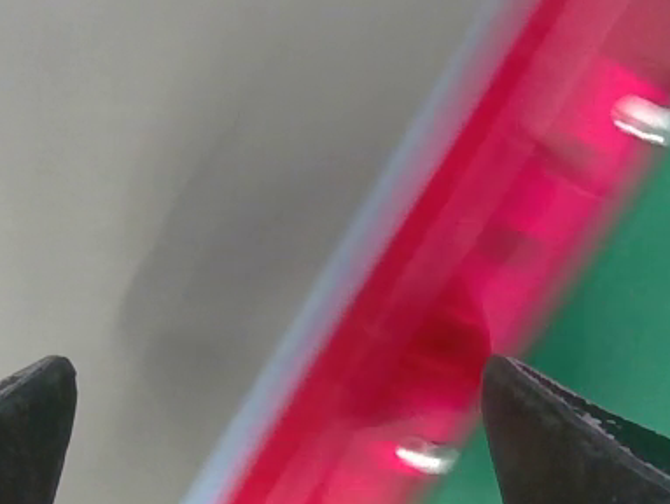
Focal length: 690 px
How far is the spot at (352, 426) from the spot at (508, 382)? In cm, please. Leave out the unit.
3.9
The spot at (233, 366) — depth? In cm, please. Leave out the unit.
16.7
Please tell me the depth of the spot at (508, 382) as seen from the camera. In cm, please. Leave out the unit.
13.5
